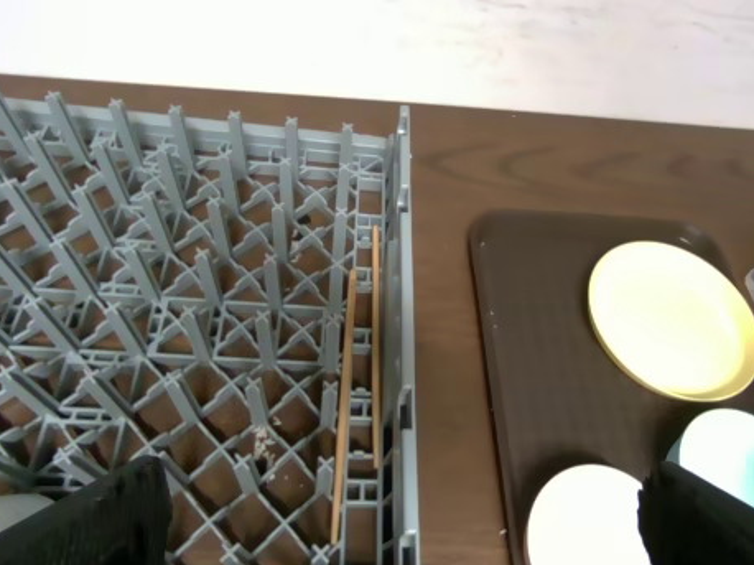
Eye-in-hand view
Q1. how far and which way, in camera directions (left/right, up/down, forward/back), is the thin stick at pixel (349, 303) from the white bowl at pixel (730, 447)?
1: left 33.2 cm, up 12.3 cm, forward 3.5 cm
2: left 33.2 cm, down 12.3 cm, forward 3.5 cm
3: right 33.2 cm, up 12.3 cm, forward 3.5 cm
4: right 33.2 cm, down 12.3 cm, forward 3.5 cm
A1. 1

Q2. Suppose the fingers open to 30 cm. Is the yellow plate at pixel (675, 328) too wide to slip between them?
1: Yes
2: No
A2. 2

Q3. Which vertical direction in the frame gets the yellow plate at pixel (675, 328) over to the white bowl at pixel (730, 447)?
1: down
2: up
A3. 1

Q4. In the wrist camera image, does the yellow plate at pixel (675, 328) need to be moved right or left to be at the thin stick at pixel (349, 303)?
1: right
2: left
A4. 2

